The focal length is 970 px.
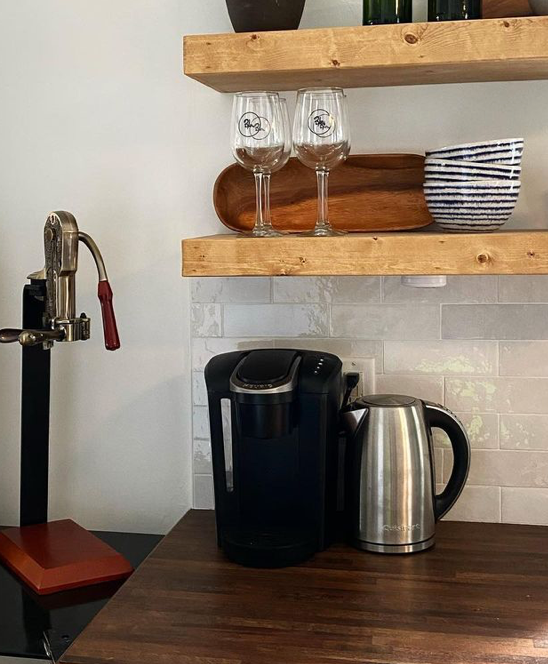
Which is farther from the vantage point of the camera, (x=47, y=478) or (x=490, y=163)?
(x=47, y=478)

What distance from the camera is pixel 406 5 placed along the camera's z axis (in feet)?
5.23

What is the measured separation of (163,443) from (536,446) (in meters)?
0.71

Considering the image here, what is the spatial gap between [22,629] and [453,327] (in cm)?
91

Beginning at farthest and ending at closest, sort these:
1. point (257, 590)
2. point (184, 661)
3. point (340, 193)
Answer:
point (340, 193) → point (257, 590) → point (184, 661)

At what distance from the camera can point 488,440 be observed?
181 centimetres

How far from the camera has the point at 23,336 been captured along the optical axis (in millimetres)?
1649

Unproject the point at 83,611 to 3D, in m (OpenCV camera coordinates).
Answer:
(-0.30, 0.44, 1.53)

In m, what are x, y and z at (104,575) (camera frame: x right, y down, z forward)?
(-0.28, 0.40, 1.62)

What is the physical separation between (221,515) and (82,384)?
1.54ft

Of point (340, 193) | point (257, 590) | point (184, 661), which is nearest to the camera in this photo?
point (184, 661)

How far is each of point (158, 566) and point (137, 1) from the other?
1.06 m

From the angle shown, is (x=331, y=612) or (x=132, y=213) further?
(x=132, y=213)

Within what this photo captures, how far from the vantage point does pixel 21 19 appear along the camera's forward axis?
1.90m

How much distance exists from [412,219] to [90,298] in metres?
0.66

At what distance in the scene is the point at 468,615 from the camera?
4.63 feet

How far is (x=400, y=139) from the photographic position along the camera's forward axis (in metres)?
1.79

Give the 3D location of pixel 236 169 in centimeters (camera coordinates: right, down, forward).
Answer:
(-7, -31, 181)

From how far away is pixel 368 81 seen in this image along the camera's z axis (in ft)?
5.65

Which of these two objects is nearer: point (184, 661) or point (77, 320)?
point (184, 661)

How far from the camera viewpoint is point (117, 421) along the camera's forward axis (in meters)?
1.95

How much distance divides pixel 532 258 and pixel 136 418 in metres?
0.86

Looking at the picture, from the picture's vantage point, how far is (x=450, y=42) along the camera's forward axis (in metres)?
1.50
